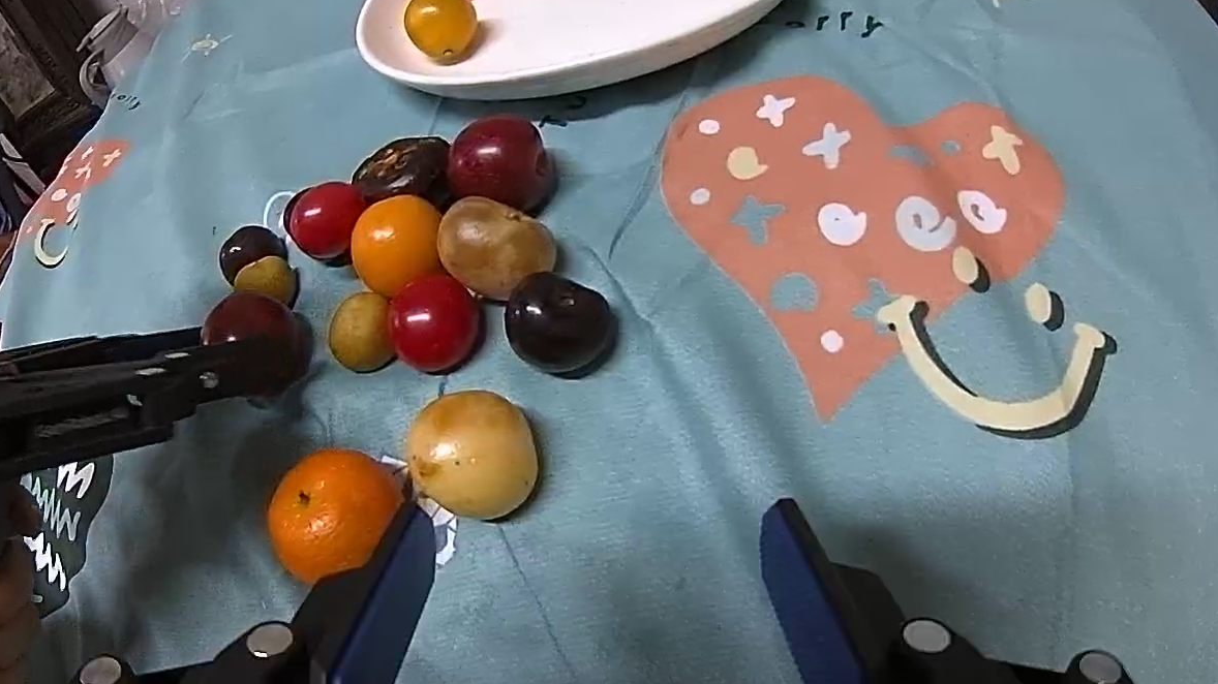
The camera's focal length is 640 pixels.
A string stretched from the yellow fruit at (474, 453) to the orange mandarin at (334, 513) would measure 0.05m.
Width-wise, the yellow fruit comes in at 0.04m.
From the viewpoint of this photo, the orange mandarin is 0.17m away.
